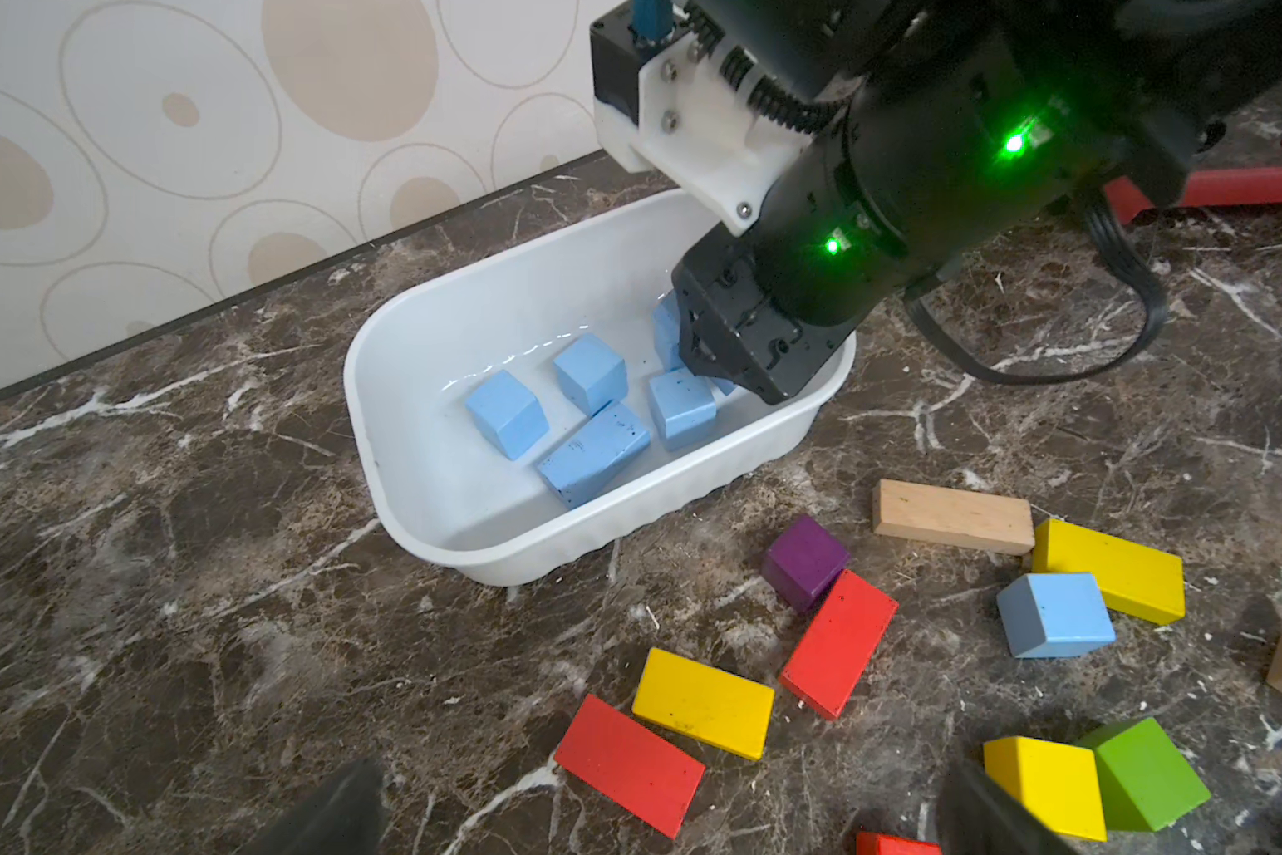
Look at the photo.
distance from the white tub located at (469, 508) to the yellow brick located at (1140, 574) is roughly 34.3 centimeters
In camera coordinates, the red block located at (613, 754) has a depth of 24.2 centimeters.
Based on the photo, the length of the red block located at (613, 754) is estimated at 5.9 centimeters.
